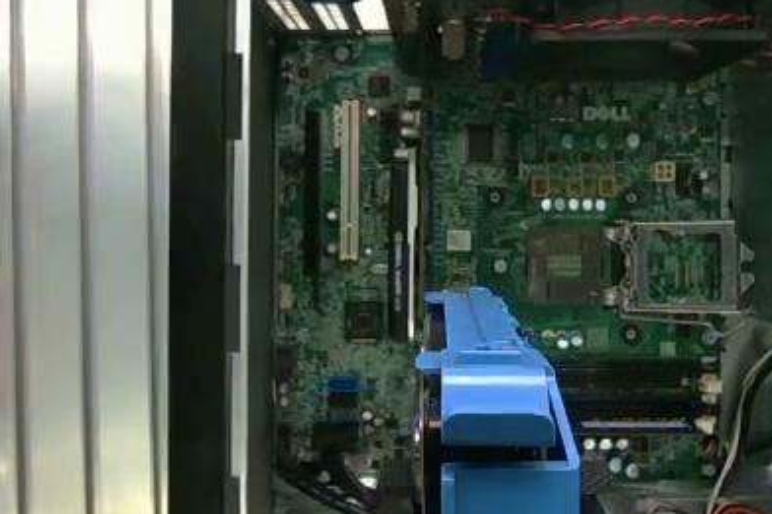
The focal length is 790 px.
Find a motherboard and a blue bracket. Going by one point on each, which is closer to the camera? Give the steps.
Motherboard: pixel (572, 197), depth ≈ 42.5 cm
Blue bracket: pixel (507, 503), depth ≈ 12.0 cm
Depths: 12.0 < 42.5
Closer: blue bracket
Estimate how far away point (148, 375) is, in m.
0.45
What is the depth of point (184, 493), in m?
0.27
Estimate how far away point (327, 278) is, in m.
0.43
